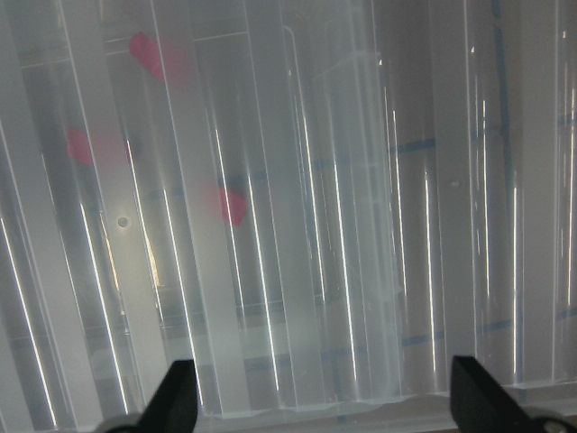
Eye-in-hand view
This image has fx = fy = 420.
Input: What is the distance between the camera and the spot at (406,290)?
Output: 515 millimeters.
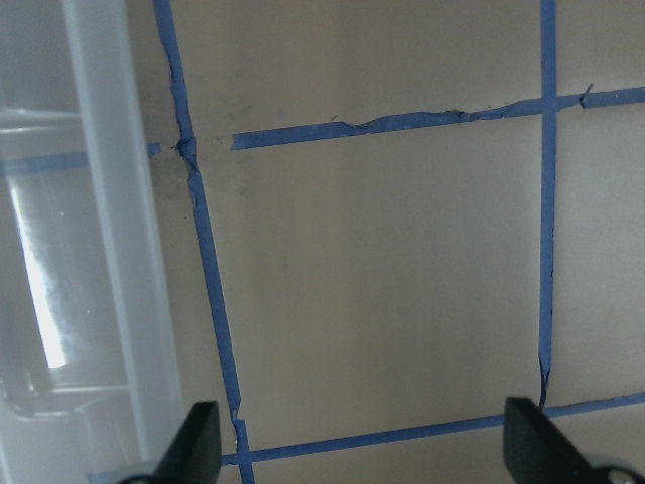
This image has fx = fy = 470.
Input: What is the distance between the camera and the spot at (552,356)?
Output: 364 millimeters.
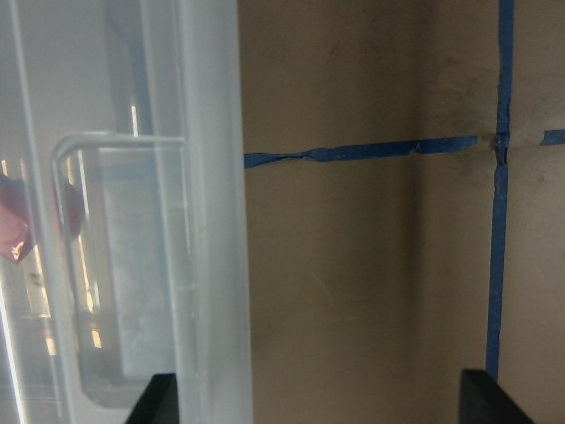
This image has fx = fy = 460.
Input: What is the distance between the camera and the spot at (331,60)?
Output: 303 millimeters.
